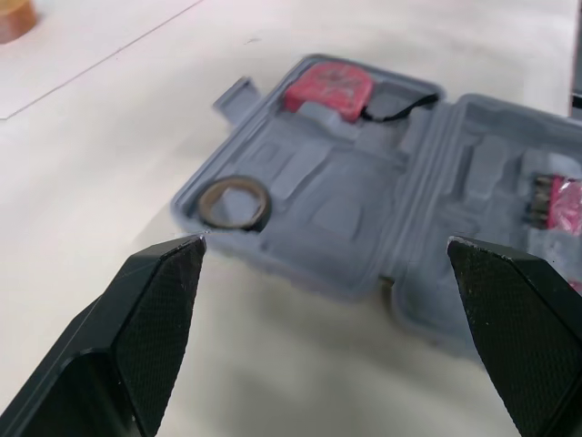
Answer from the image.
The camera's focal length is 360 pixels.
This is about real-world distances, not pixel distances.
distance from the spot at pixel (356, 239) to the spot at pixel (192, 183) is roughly 102 mm
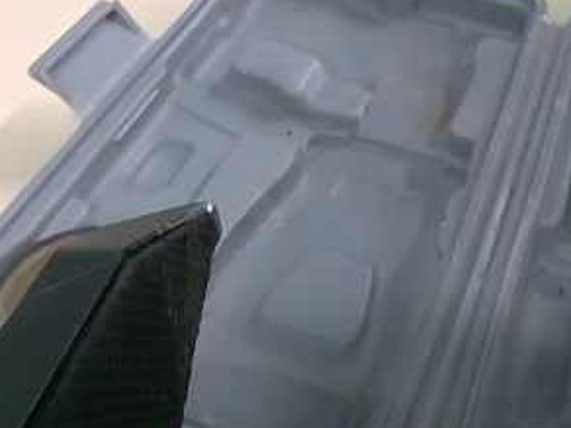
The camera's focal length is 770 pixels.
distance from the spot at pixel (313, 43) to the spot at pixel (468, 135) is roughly 75 mm
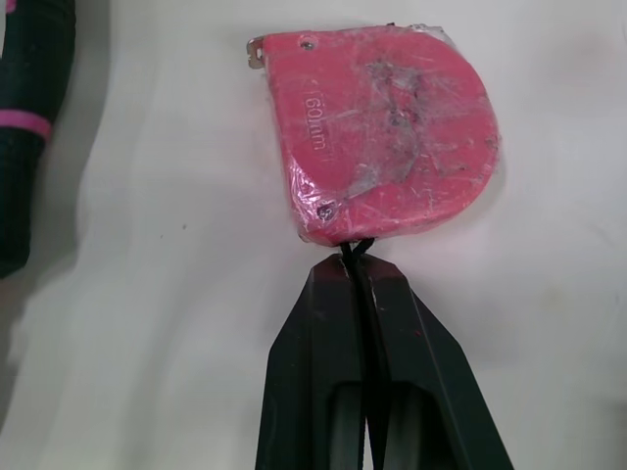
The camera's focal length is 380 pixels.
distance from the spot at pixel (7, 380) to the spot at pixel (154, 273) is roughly 39 mm
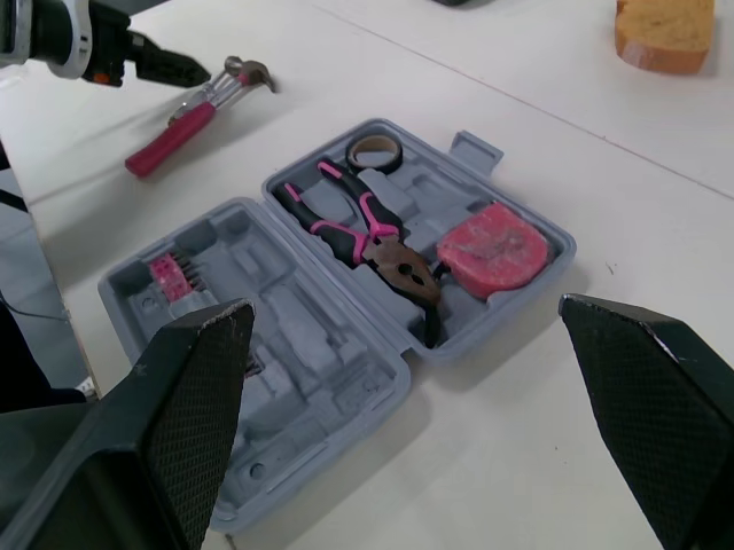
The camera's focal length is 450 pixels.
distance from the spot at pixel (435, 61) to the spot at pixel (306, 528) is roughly 424 mm
